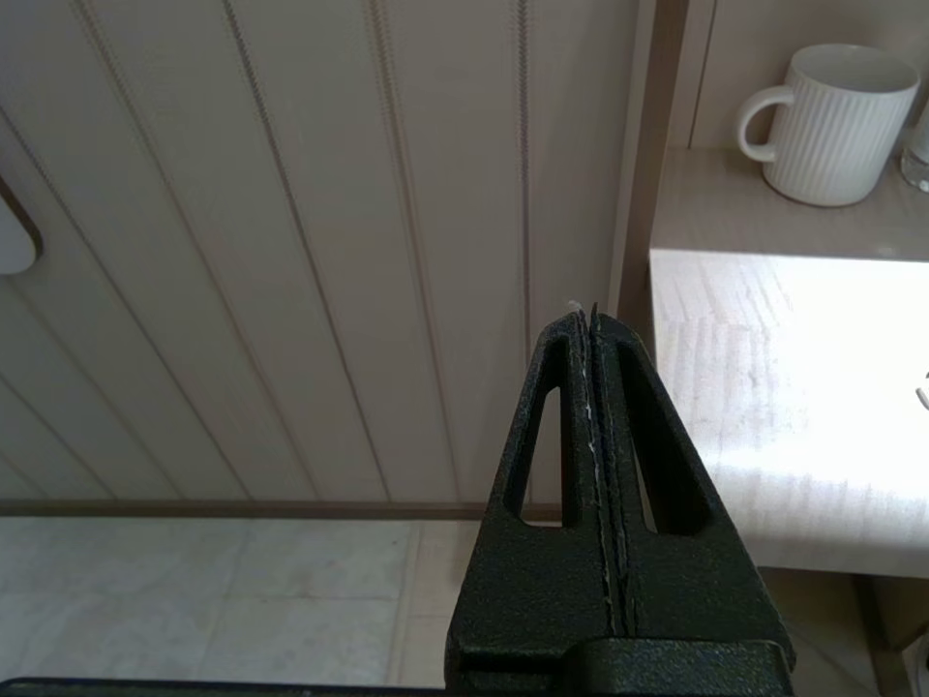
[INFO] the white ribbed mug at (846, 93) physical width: 10 cm.
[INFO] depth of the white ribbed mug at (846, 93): 44 cm.
